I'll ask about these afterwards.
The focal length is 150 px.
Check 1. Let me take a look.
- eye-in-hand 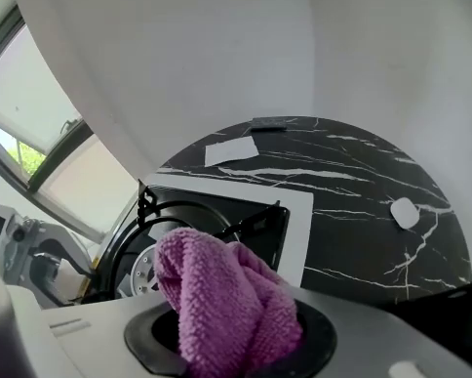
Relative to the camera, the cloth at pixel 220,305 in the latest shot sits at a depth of 46mm.
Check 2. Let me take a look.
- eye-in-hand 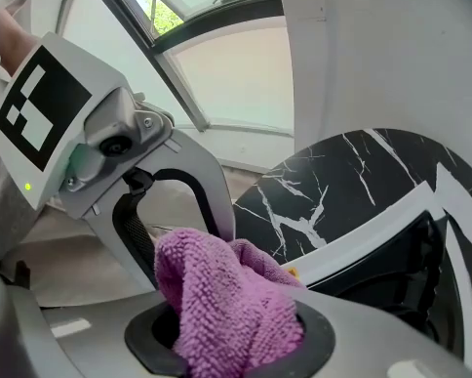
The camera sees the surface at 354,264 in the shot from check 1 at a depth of 150mm.
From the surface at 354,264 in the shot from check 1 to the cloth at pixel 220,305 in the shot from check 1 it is 201mm.
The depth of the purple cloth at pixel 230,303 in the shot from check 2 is 49mm.
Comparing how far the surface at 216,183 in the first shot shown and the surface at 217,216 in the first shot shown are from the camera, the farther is the surface at 216,183 in the first shot shown.
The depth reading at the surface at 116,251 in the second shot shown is 91mm.
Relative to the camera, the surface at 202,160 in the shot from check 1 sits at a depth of 362mm.
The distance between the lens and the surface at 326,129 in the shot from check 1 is 349mm.
